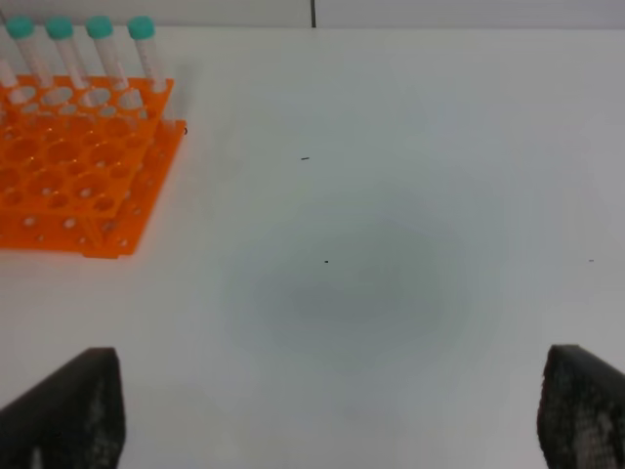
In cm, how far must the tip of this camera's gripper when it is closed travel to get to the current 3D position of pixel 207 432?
29.2

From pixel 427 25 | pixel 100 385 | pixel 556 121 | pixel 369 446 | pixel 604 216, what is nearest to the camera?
pixel 100 385

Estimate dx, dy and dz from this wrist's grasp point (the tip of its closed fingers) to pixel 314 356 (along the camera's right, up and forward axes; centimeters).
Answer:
(-0.2, -5.5, 29.7)

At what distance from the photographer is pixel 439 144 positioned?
0.547 m

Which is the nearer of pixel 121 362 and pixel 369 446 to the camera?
pixel 369 446

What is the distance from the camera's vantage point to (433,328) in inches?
16.78

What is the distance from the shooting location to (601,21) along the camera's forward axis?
63.8 centimetres

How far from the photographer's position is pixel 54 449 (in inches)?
3.89

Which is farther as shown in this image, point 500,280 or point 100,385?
point 500,280

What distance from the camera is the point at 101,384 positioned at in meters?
0.117

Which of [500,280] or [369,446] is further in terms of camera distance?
[500,280]

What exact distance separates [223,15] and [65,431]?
25.17 inches

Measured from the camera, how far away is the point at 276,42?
662mm

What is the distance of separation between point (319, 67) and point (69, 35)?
0.245 meters

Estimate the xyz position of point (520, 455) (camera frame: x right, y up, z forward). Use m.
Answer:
(0.126, -0.135, 0.368)

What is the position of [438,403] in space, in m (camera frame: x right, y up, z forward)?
(0.081, -0.110, 0.391)

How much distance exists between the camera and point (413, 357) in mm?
413

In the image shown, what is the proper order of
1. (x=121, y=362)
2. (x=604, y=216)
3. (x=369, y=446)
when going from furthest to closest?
(x=604, y=216) > (x=121, y=362) > (x=369, y=446)

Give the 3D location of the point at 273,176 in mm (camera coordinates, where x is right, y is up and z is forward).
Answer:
(-36, 53, 531)

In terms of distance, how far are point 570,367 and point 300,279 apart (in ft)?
1.145

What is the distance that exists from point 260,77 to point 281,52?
4.9 centimetres

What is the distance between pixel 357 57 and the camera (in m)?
0.638

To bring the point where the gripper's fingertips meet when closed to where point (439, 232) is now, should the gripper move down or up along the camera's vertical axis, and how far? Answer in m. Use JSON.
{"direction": "up", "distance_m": 0.032}

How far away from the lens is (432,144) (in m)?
0.547

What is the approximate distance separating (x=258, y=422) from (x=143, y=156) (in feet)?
0.752

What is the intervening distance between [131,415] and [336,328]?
0.492ft

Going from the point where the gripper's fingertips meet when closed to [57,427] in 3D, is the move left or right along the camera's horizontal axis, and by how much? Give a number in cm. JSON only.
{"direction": "left", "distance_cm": 4.5}
